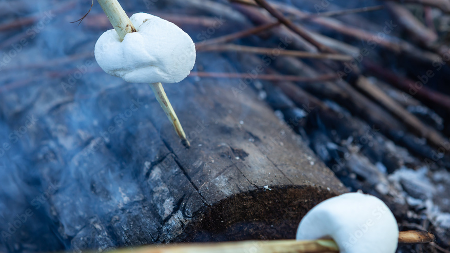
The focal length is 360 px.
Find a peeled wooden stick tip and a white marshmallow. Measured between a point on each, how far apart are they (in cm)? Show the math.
Peeled wooden stick tip: pixel (416, 237), depth ≈ 11.0 cm
White marshmallow: pixel (353, 241), depth ≈ 9.1 cm
Difference in the image plane ≈ 2.6 cm
Depth difference = 11.0 - 9.1 = 1.9 cm
Distance = sqrt(difference in the image plane^2 + depth difference^2) = sqrt(2.6^2 + 1.9^2) = 3.2 cm
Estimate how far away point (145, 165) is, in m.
0.13
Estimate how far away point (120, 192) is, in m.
0.13
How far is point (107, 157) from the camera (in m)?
0.14
